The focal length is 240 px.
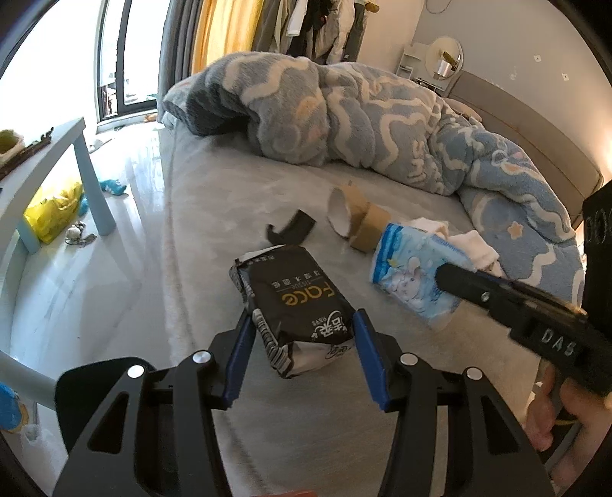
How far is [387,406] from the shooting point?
0.201ft

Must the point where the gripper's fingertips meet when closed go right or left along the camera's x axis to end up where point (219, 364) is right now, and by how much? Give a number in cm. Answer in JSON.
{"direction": "left", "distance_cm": 3.1}

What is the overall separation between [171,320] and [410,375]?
0.528ft

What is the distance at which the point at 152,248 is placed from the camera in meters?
0.681

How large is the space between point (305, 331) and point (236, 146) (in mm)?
307

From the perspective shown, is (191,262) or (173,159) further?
(173,159)

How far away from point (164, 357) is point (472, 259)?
0.644 meters

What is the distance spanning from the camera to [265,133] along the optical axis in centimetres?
25.9

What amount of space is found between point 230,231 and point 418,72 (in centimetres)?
264.2

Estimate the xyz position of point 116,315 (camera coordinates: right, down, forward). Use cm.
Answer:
(-54.2, 17.8, 50.0)

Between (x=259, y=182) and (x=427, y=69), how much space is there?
2.545 metres

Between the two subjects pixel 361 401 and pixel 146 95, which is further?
pixel 146 95

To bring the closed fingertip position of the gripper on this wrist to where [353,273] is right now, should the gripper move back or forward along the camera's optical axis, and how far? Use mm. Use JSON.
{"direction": "forward", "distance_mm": 61}

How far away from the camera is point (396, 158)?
13.12 inches

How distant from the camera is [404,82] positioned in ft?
1.205

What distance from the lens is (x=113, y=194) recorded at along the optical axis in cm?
79.8

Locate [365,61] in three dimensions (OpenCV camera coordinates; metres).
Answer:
(0.610, -1.917, 1.711)

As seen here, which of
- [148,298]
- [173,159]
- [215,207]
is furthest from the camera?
[148,298]

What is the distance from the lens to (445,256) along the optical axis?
0.440 ft

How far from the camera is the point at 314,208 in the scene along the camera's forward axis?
0.801 feet

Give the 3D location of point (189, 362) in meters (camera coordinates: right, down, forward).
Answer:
(-0.041, 0.039, 0.071)

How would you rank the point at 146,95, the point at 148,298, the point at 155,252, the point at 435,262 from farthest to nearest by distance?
the point at 146,95, the point at 155,252, the point at 148,298, the point at 435,262

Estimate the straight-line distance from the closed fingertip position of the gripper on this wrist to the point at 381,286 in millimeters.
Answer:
81

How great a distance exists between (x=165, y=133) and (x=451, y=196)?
1712mm

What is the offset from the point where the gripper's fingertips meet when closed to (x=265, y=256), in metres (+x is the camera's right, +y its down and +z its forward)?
(-0.022, -0.033, 0.003)

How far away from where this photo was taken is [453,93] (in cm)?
135.3

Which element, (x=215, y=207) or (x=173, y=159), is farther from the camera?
(x=173, y=159)
